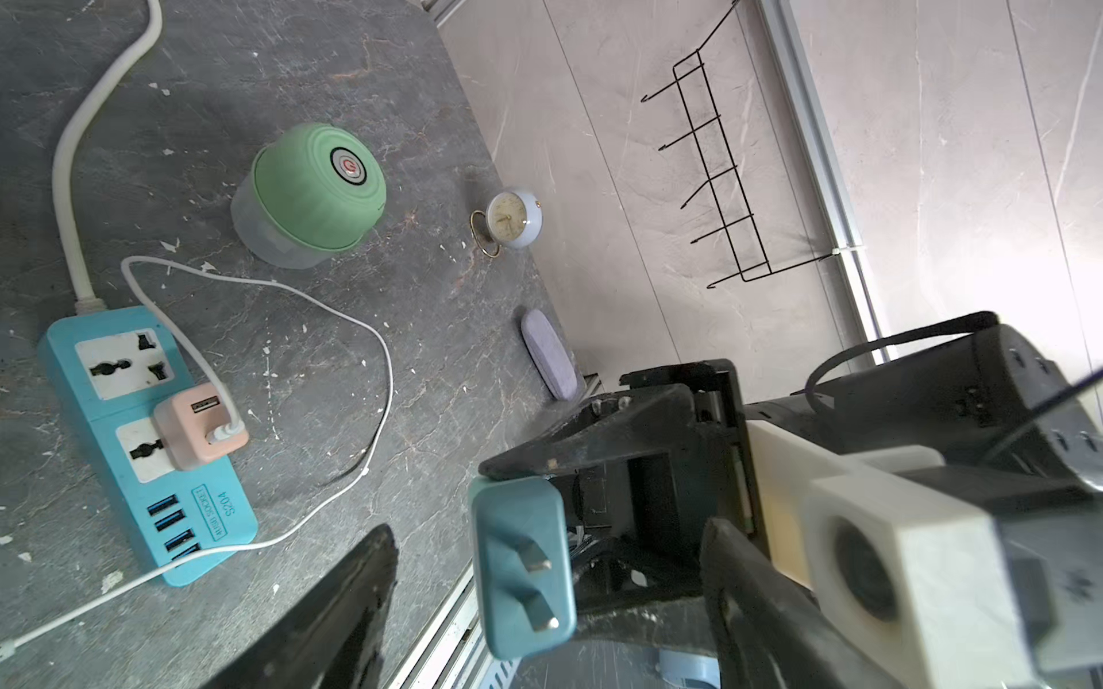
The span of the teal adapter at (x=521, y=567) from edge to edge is 30 millimeters.
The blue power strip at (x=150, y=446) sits 228 millimeters from the camera.
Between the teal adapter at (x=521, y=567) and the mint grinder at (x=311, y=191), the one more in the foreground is the teal adapter.
